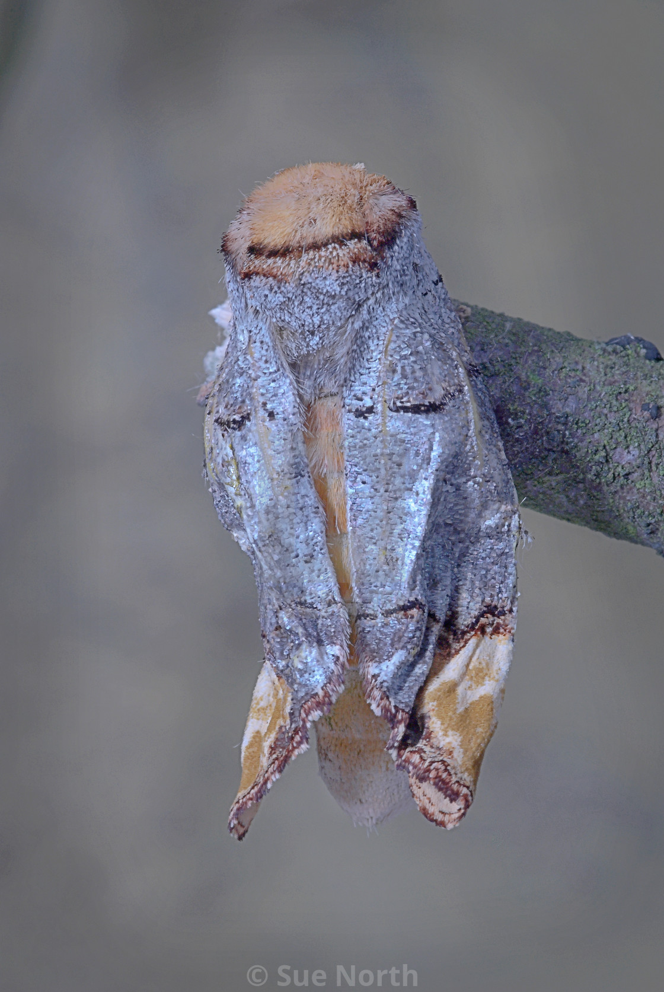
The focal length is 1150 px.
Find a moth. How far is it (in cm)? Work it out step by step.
Location: (362, 500)
Endpoints: (322, 163), (397, 807)
Span in the image = sqrt((397 - 322)^2 + (807 - 163)^2) = 648 px
Real span ≈ 3.0 cm
Distance = focal length * real span / span in the image = 1150 * 3.0 / 648 = 5.3 cm
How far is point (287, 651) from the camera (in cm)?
5.4
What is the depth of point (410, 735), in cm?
5.3
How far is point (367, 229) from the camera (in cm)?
5.1
